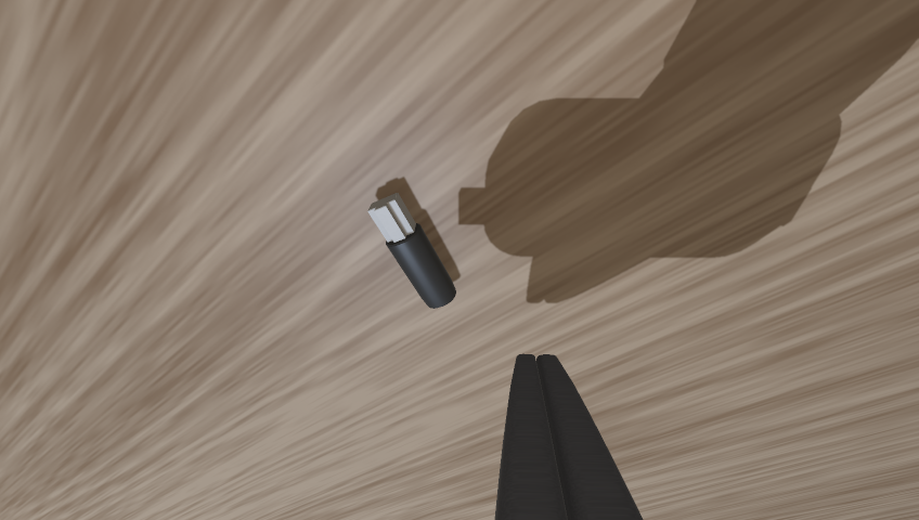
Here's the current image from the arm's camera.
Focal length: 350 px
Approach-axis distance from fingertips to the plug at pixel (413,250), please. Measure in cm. 1.9 cm
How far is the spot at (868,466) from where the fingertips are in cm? 30.4 cm
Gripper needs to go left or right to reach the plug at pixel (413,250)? left
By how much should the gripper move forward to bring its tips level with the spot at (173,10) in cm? 3.2 cm
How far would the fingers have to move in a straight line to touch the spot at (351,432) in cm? 15.8 cm
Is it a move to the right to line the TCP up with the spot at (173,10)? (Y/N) N
